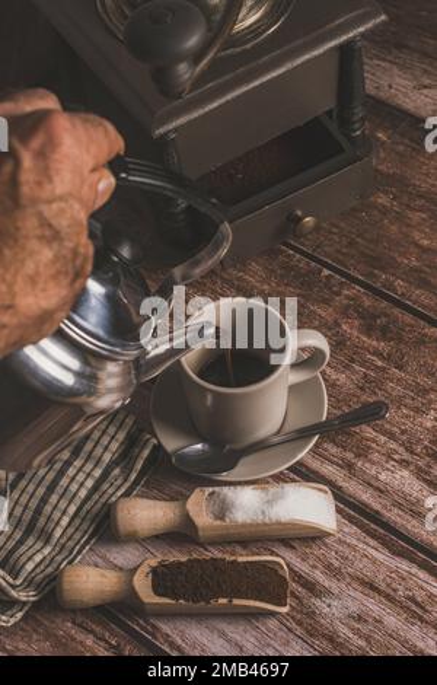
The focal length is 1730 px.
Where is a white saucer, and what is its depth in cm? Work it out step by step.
Pixel: (254, 464)
Edge pixels: (152, 419), (316, 437)
Size in the image = √((316 − 152)² + (437 − 419)²) = 165 px
Actual size ≈ 10.9 cm
Distance from the camera = focal length × actual size ÷ size in the image = 1730 × 10.9 ÷ 165 = 114.3 cm
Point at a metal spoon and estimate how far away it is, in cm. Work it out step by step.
Pixel: (233, 455)
Edge pixels: (176, 467), (388, 408)
Size in the image = √((388 − 176)² + (467 − 408)²) = 220 px
Actual size ≈ 14.2 cm
Distance from the camera = focal length × actual size ÷ size in the image = 1730 × 14.2 ÷ 220 = 111.7 cm
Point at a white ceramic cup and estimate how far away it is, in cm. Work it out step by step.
Pixel: (254, 398)
Edge pixels: (201, 436), (289, 327)
Size in the image = √((289 − 201)² + (436 − 327)²) = 140 px
Actual size ≈ 8.9 cm
Distance from the camera = focal length × actual size ÷ size in the image = 1730 × 8.9 ÷ 140 = 110.0 cm
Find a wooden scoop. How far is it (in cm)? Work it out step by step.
Pixel: (144, 598)
Edge pixels: (57, 589), (287, 598)
Size in the image = √((287 − 57)² + (598 − 589)²) = 230 px
Actual size ≈ 14.2 cm
Distance from the camera = focal length × actual size ÷ size in the image = 1730 × 14.2 ÷ 230 = 106.8 cm
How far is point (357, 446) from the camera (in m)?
1.129
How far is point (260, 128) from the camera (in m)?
1.215
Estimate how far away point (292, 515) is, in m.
1.077
